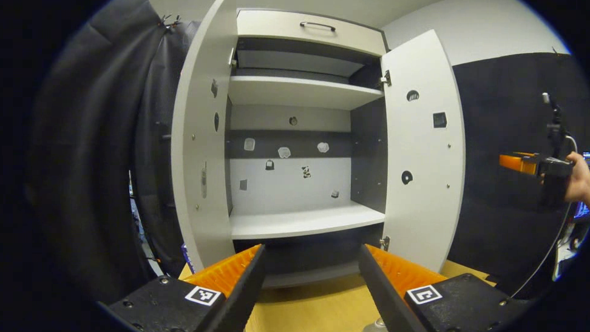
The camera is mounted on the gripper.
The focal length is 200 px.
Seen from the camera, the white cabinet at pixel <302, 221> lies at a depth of twenty-two inches.
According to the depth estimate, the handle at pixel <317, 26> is eighteen inches from the camera.
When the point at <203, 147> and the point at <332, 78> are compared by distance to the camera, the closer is the point at <203, 147>.
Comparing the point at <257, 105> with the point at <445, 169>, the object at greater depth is the point at <257, 105>.
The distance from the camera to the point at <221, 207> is fourteen inches.
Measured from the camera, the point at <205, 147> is ten inches away.
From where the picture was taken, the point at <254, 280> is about four inches away.
